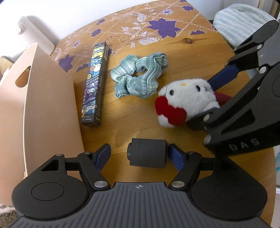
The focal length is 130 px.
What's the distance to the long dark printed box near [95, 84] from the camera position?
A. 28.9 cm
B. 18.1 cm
B
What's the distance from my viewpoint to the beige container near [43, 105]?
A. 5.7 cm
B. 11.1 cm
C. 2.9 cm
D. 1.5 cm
B
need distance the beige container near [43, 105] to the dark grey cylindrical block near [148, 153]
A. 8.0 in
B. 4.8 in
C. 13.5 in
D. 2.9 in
B
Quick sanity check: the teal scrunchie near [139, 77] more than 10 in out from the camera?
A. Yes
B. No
B
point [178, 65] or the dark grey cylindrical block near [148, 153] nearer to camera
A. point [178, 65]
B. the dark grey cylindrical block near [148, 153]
B
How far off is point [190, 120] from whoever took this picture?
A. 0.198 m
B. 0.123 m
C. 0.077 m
B
